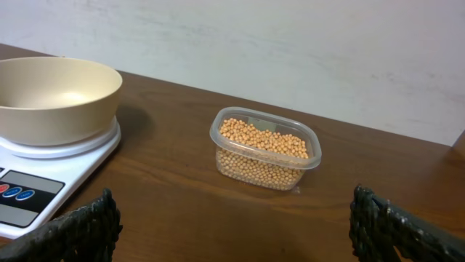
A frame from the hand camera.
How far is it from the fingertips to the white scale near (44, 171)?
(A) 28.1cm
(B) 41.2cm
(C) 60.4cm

A

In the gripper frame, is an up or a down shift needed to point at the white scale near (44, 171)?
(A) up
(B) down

B

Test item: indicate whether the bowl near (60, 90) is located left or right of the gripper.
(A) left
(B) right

A

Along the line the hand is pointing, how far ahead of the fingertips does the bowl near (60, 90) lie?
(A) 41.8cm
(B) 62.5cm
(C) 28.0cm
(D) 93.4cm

C

